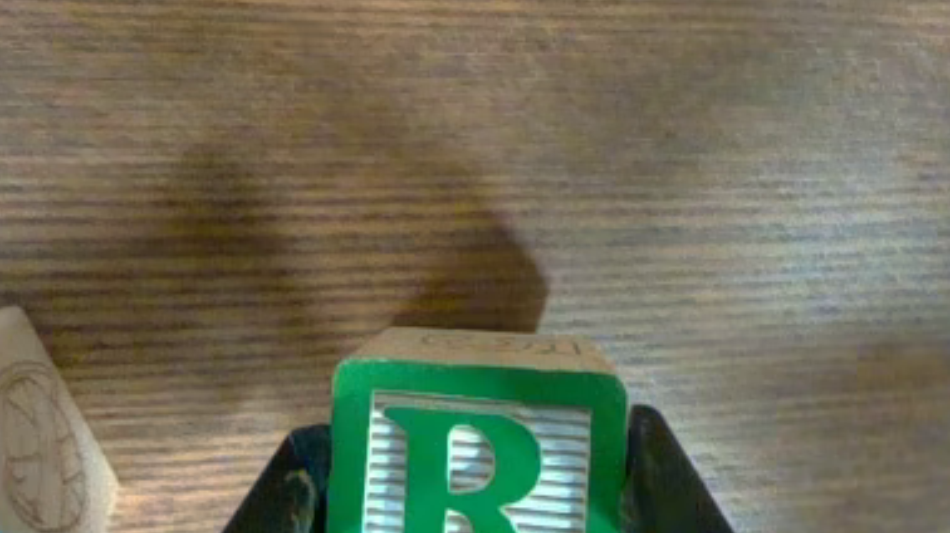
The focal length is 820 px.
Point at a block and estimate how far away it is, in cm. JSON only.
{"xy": [481, 418], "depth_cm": 7.9}
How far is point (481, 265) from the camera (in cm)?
11.7
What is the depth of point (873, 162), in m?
0.127
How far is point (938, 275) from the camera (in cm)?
13.4
